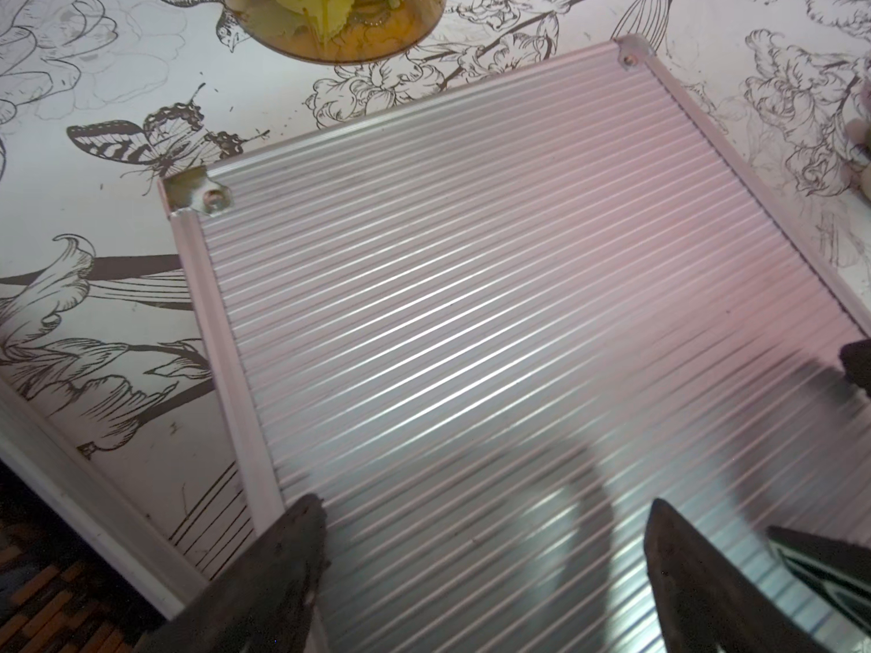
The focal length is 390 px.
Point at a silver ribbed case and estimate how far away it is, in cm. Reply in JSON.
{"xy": [529, 322], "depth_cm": 12.9}
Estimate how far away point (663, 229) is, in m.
0.146
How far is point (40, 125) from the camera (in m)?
0.187
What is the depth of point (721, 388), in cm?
12.8
